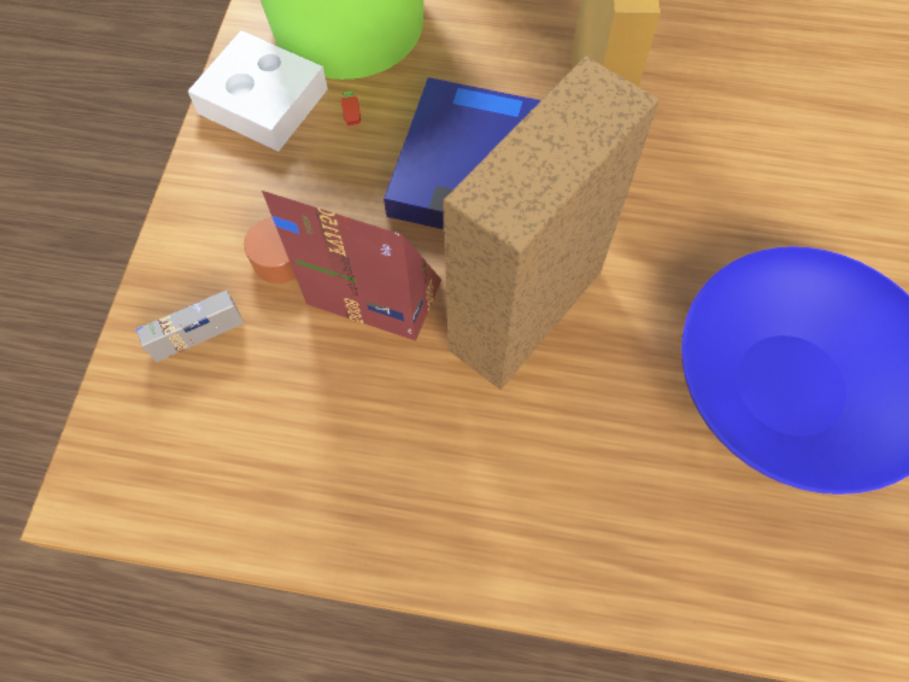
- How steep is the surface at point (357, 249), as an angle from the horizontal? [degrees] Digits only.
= 90
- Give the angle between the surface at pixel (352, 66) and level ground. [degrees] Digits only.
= 86
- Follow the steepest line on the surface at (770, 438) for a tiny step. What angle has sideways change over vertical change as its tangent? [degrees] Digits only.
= 64
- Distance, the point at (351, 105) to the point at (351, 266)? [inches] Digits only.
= 8.2
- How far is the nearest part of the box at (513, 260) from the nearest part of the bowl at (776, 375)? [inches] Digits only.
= 2.7
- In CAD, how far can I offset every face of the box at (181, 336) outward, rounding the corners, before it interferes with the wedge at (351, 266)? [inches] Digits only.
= 1.8
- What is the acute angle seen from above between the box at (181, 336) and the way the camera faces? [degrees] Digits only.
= 64
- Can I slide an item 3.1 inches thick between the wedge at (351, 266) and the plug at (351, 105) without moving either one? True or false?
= true
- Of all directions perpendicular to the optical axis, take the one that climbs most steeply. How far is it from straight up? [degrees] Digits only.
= 66
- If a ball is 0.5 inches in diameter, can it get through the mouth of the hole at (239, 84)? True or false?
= true
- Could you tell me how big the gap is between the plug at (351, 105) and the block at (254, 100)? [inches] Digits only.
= 0.6
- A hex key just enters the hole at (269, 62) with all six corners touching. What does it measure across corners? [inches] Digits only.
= 0.7
